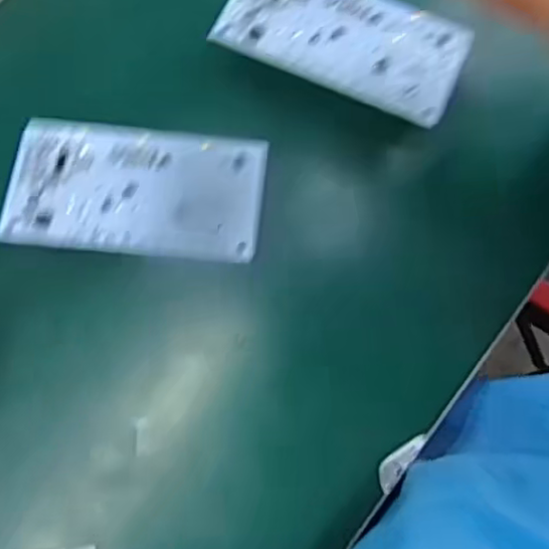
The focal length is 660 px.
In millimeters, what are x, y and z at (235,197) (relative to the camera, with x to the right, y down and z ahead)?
(-18, -37, 299)

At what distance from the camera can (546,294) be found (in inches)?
19.44

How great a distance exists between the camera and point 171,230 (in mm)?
296

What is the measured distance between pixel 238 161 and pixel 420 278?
0.623 ft

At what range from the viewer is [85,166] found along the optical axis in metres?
0.303

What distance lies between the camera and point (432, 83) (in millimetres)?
300

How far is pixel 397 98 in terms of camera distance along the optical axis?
0.982ft

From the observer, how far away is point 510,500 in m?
0.250

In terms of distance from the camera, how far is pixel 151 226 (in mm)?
297

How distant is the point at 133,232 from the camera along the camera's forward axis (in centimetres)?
29.7

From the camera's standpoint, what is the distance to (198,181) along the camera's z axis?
11.82 inches

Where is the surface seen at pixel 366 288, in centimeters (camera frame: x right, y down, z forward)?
(6.5, 0.5, 47.0)

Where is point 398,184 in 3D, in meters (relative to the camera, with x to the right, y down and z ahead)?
(0.081, -0.062, 0.426)
